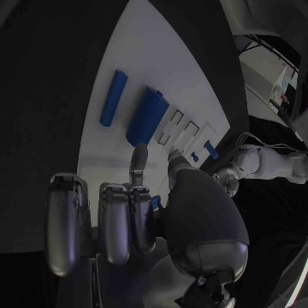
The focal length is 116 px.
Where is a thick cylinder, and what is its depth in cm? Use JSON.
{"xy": [146, 113], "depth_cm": 12.5}
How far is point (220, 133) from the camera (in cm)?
31.0
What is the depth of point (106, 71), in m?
0.089
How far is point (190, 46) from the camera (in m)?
0.107
